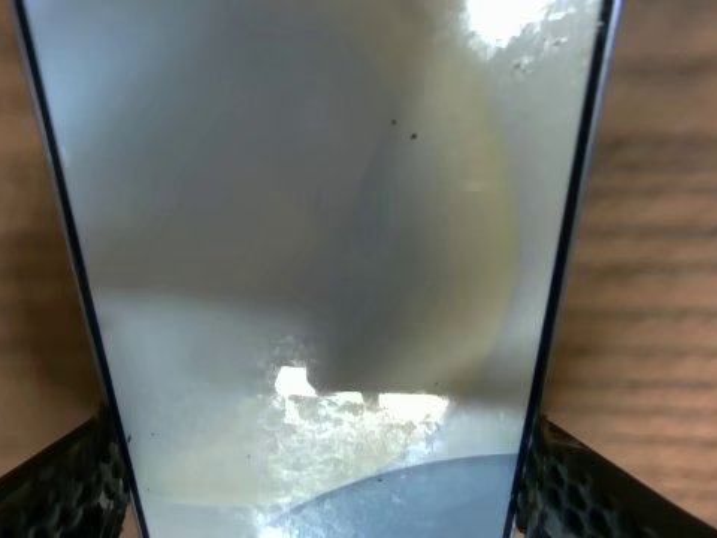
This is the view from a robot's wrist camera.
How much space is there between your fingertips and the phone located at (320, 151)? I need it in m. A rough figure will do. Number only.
0.06

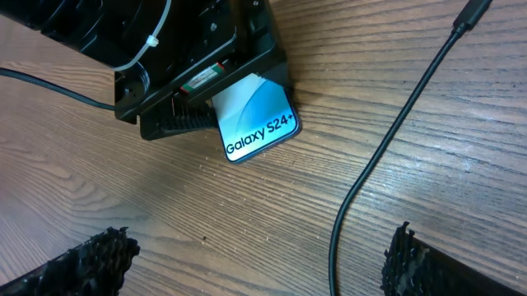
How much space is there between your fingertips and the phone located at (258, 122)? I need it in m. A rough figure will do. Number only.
0.15

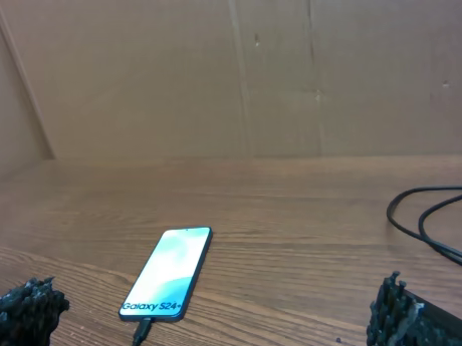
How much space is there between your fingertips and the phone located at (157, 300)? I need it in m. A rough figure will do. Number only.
0.29

